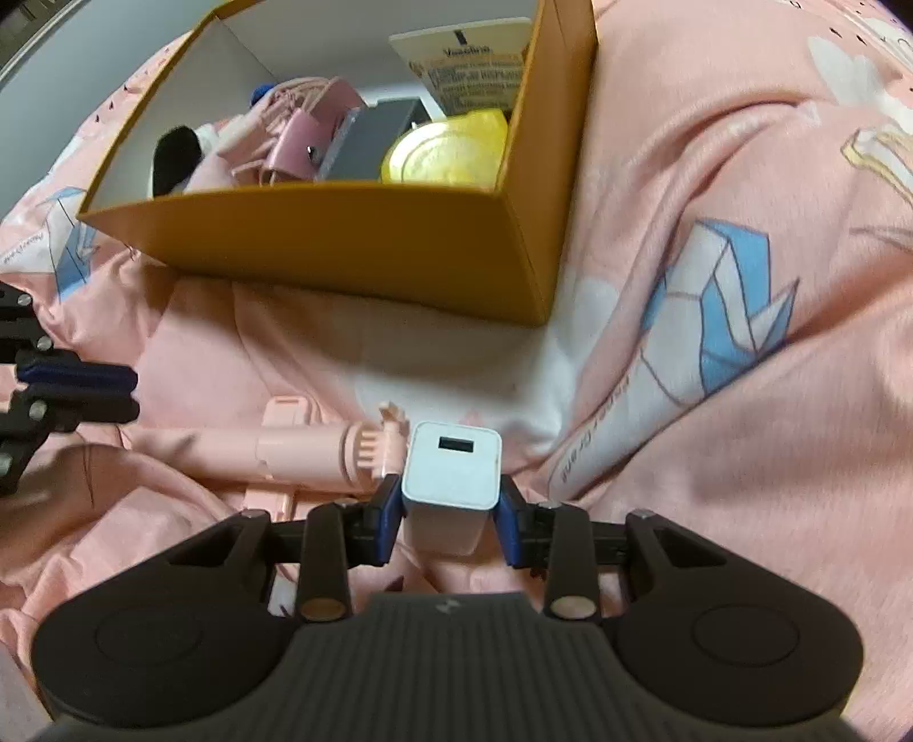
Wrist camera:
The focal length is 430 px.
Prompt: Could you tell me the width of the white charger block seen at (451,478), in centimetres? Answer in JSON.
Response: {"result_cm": 2.7}

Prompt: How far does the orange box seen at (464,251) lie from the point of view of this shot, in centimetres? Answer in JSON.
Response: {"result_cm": 12.7}

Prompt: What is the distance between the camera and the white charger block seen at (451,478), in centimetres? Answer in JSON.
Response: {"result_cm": 11.8}

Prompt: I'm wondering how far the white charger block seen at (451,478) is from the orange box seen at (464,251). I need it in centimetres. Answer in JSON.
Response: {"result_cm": 6.9}

